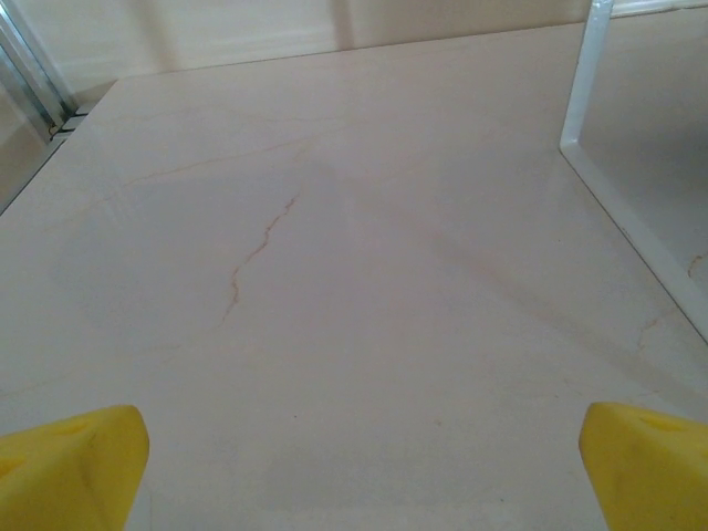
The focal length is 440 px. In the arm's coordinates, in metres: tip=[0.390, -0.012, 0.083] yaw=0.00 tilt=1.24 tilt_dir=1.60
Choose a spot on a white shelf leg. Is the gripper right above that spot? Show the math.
White shelf leg: pixel (583, 77)
Spot straight below the gripper: (382, 520)
Gap right in the image ≈ 0.122 m
Gap up in the image ≈ 0.195 m
Image right, in the arm's axes = (cos(yaw), sin(yaw)) = (cos(0.00), sin(0.00)) = (1.000, 0.000)
Image up, in the arm's axes = (-sin(yaw), cos(yaw)) = (0.000, 1.000)
Move = gap right × image right + gap up × image up = 0.122 × (1.000, 0.000) + 0.195 × (0.000, 1.000) = (0.122, 0.195) m
Target = tip + move = (0.390, -0.012) + (0.122, 0.195) = (0.512, 0.183) m
Length of the move = √(0.122² + 0.195²) = 0.230 m
Lined up (within 0.02 m)? 0.230 ≥ 0.02, so no
